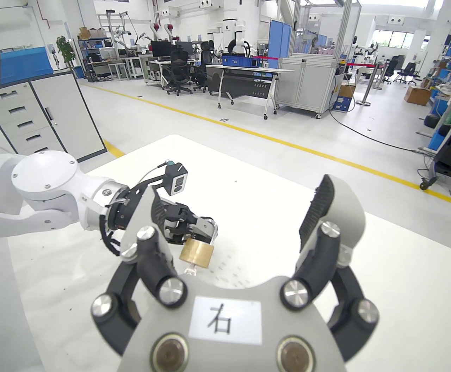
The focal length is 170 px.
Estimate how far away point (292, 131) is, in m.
2.565
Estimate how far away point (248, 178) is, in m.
0.498
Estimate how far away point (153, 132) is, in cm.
264.7
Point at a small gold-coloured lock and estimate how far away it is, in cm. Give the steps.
Pixel: (196, 252)
Opposite edges: (183, 248), (210, 257)
Size in the image = √((210 - 183)² + (257 - 248)²) = 28 px
Physical size ≈ 4.3 cm
Distance = focal length · physical size / size in the image = 170 · 4.3 / 28 = 26.1 cm
